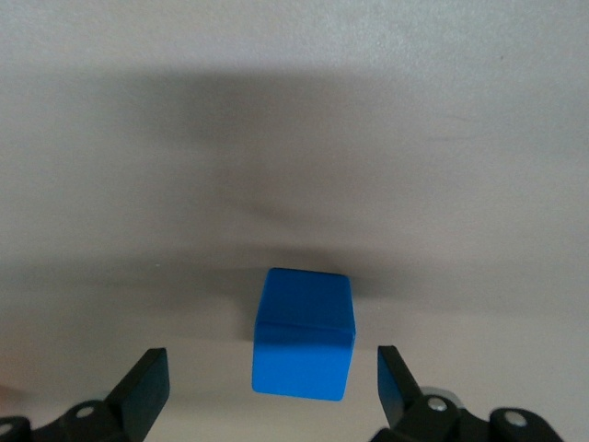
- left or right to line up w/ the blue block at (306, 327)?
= right
